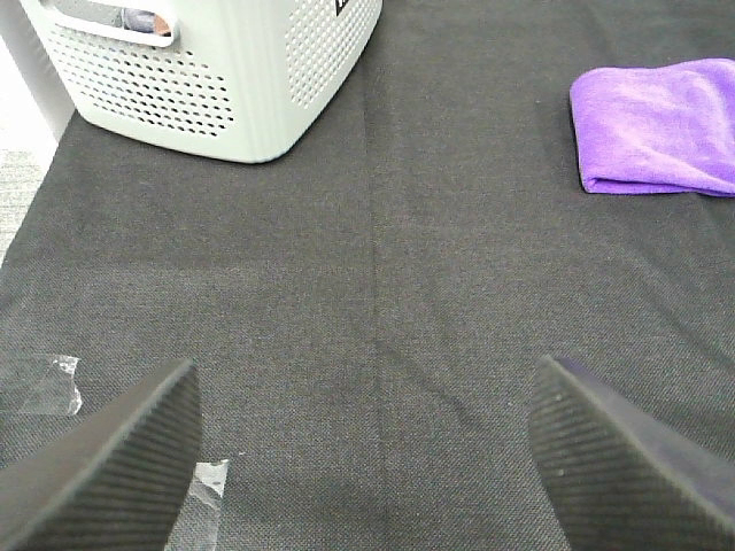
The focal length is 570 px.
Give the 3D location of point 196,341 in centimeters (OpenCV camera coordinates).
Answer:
(-12.4, 6.7, 41.8)

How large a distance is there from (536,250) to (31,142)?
514 millimetres

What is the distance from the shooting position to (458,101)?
0.595 m

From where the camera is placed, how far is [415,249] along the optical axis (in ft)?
1.543

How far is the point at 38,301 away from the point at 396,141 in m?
0.339

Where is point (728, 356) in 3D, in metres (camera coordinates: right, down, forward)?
(0.257, 0.075, 0.405)

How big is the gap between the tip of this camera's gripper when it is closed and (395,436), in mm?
267

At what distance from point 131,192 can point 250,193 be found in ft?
0.355

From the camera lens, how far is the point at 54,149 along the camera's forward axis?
1.948 ft

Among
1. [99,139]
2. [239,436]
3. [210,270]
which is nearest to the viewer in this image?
[239,436]

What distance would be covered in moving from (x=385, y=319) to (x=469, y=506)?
0.460 feet

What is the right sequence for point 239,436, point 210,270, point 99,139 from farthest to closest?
1. point 99,139
2. point 210,270
3. point 239,436

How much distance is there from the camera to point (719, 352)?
40.7cm

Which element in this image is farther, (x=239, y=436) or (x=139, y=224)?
(x=139, y=224)

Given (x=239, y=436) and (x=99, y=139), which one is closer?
(x=239, y=436)

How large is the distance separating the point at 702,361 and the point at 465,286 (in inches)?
6.74

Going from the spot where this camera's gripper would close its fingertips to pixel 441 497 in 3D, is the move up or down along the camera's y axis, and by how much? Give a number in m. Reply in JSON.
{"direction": "down", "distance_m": 0.119}

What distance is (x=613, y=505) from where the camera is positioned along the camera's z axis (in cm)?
8.8

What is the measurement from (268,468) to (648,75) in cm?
51.0

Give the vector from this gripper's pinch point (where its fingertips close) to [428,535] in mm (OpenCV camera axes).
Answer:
(37, 135, 214)

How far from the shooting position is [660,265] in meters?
0.457

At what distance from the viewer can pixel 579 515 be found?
0.326 ft

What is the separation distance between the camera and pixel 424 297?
0.440 meters

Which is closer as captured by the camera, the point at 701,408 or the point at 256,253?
the point at 701,408

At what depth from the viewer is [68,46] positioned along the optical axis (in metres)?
0.482

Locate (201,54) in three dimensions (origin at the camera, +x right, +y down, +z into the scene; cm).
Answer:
(-12.6, -15.1, 44.0)

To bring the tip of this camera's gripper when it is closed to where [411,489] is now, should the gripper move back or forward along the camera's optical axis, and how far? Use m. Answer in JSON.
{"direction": "forward", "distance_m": 0.230}
